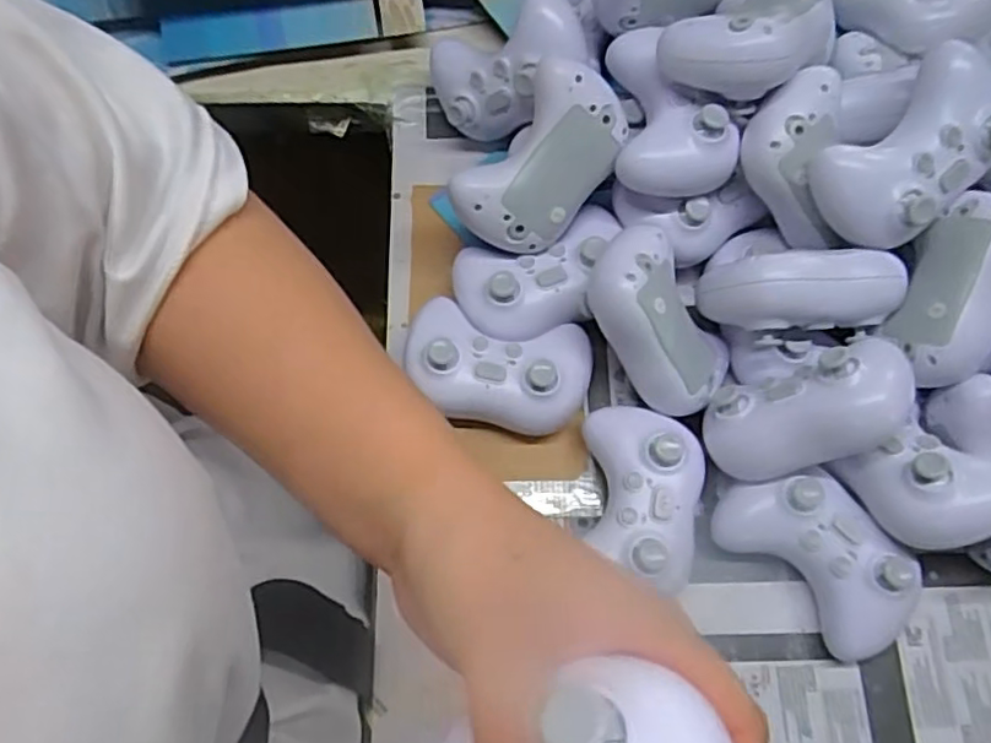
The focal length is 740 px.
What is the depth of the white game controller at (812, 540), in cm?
41.7
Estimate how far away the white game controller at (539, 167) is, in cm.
44.6
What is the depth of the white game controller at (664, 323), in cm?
43.2
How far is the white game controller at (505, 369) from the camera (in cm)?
43.9
